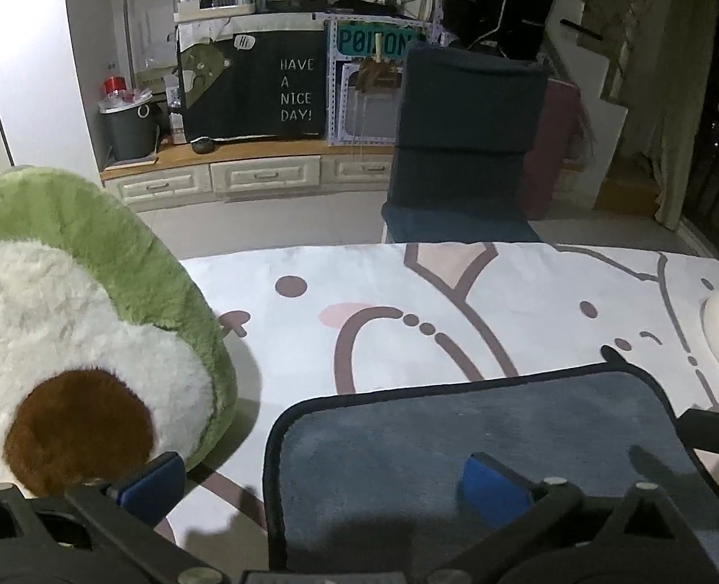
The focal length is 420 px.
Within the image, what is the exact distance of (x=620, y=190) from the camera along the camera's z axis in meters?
2.21

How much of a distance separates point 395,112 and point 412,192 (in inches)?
34.92

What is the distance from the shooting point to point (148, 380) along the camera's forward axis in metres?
0.16

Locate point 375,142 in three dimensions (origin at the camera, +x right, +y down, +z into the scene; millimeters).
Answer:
(82, -682, 1834)

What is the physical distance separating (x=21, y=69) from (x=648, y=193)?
3.42 metres

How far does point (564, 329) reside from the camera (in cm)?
32.2

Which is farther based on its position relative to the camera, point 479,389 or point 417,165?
point 417,165

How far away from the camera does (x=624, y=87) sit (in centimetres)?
175.3

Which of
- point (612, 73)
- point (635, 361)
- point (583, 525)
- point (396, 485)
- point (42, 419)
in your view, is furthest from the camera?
point (612, 73)

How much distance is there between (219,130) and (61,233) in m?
1.79

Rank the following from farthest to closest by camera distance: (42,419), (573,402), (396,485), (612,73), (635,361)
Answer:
(612,73) > (635,361) > (573,402) > (396,485) > (42,419)

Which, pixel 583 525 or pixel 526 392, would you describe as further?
pixel 526 392

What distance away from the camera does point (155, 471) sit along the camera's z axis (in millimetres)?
103

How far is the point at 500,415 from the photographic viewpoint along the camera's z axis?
0.807 feet

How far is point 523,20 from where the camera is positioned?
4.696ft

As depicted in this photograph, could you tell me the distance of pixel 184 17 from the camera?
1.34 metres

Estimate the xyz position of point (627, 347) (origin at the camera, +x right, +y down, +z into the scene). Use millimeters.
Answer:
(236, 39, 315)

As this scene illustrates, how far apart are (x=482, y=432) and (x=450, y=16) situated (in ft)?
5.66

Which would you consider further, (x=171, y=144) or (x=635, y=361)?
(x=171, y=144)

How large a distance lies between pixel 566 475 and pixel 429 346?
128 mm

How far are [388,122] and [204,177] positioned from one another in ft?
2.76

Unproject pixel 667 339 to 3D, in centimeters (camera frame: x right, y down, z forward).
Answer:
(30.2, 3.2, 33.1)

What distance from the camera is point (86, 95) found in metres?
1.38
